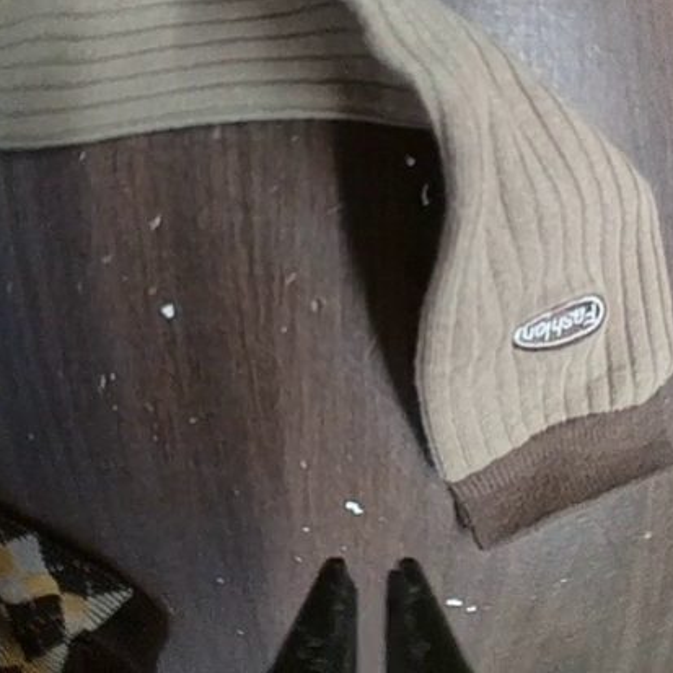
Operator: If the gripper moved sideways into the tan ribbed sock at (549, 323), which side of the gripper, left or right, would trail behind the contact, as the camera sees it? Format: JSON
Robot: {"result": "left"}
Operator: Turn the image a quarter turn anticlockwise: which of the brown knit cuff or the tan ribbed sock at (549, 323) is then nearer the left-hand edge? Format: JSON
Robot: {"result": "the tan ribbed sock"}
Operator: Splitting the photo into two halves along a vertical line through the gripper, is the brown knit cuff missing from the left or right part? Format: JSON
Robot: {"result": "left"}
Operator: Were the brown knit cuff moved across to the gripper's other side, would it appear left of the gripper in the image? Format: JSON
Robot: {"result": "yes"}
Operator: If the camera pans left, does the tan ribbed sock at (549, 323) leave the frame earlier or later than whatever is at the centre right now? Format: JSON
Robot: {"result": "earlier"}
